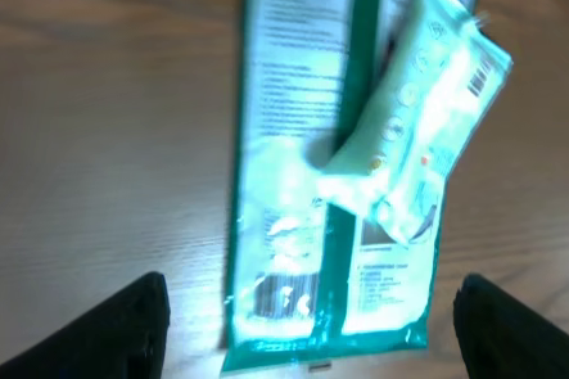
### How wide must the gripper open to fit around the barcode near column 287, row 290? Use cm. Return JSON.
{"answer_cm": 3.6}

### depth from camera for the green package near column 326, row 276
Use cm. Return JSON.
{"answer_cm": 24.9}

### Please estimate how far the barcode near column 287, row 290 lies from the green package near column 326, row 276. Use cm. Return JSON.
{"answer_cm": 2.5}

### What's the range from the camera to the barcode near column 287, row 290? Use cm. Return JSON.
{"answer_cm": 24.4}

